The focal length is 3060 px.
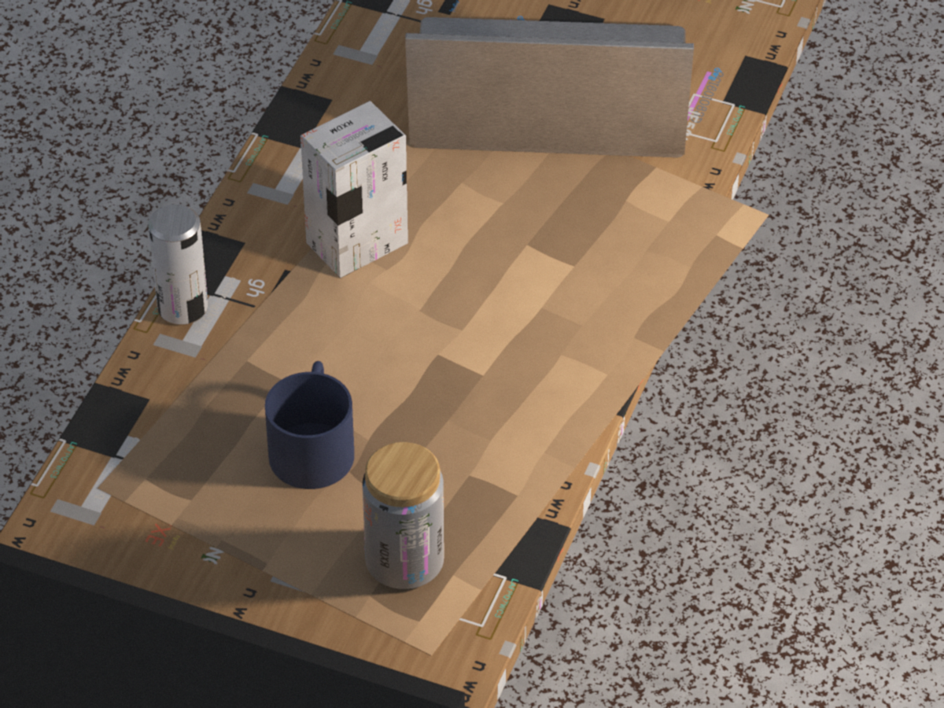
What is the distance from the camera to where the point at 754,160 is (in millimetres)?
4465

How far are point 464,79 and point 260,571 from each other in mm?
613

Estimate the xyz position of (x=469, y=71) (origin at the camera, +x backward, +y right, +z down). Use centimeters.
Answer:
(-327.2, -0.3, -30.1)

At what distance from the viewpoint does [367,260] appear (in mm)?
3272

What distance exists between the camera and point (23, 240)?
4354 millimetres

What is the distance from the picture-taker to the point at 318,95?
3451mm

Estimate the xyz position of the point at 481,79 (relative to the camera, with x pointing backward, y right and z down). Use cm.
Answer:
(-328.2, 1.1, -29.4)

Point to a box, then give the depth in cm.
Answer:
(355,189), 318.1 cm

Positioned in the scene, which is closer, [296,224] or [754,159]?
[296,224]

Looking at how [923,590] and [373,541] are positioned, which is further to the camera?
[923,590]

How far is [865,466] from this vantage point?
13.381 ft

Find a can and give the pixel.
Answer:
(178, 263)

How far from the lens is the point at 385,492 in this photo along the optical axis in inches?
113.56

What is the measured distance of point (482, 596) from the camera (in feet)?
9.780

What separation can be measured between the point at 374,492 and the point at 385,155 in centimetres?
44.2

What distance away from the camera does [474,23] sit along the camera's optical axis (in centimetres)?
351.3

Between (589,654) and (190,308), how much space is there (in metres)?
0.913

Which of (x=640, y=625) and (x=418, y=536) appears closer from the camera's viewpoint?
(x=418, y=536)

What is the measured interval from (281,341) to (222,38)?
1.519 m
